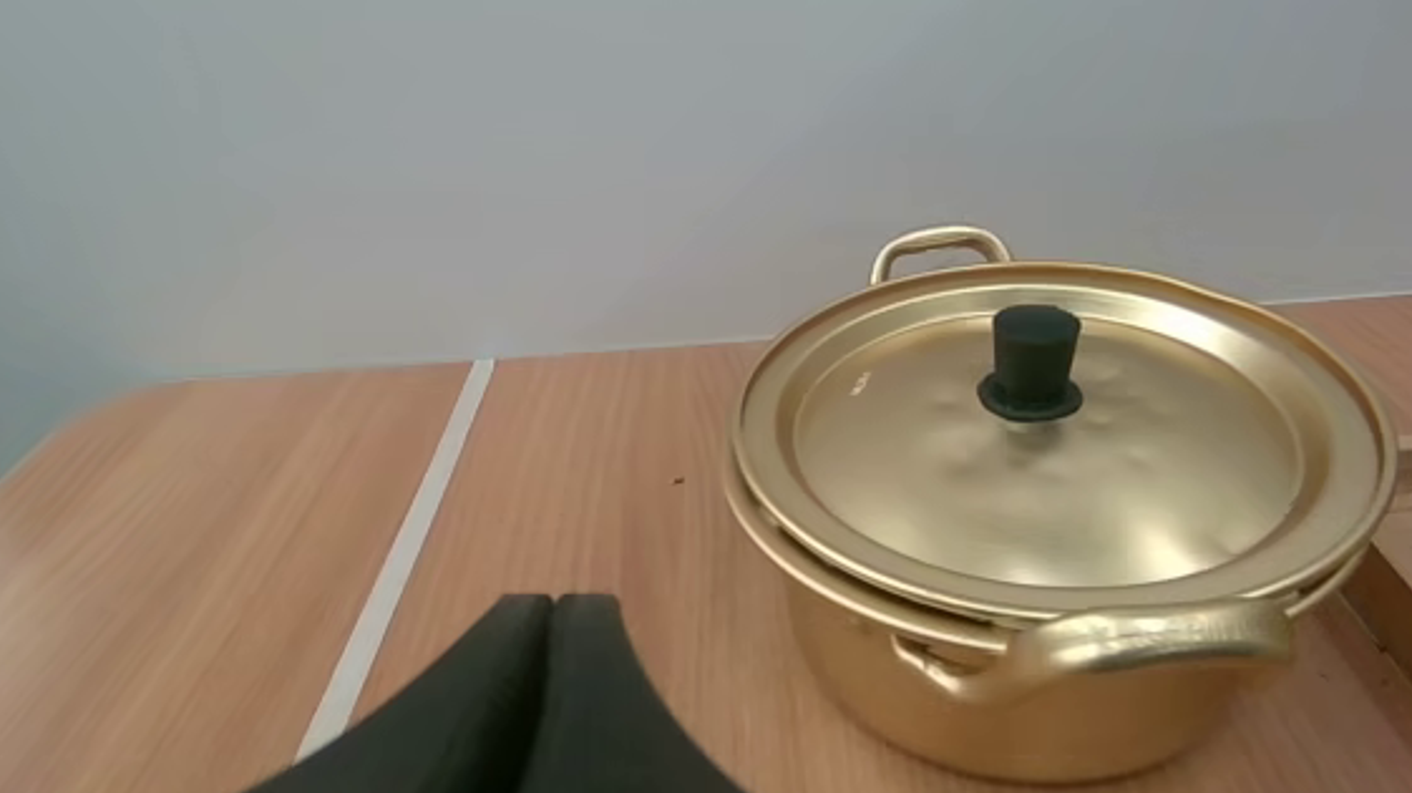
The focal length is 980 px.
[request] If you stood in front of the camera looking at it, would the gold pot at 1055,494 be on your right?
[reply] no
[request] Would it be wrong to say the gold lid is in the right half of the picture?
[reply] no
